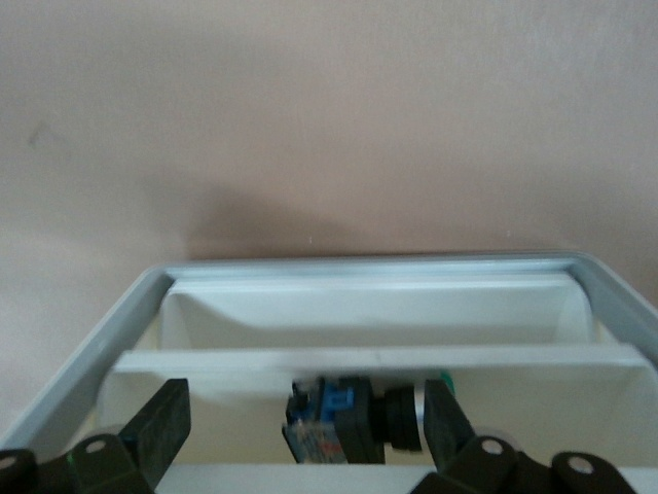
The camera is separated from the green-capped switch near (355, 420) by 6.7 in.
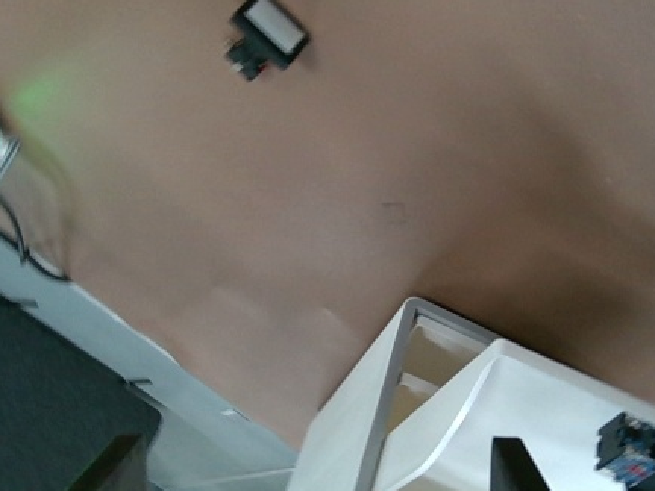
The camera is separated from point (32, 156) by 25.5 in.
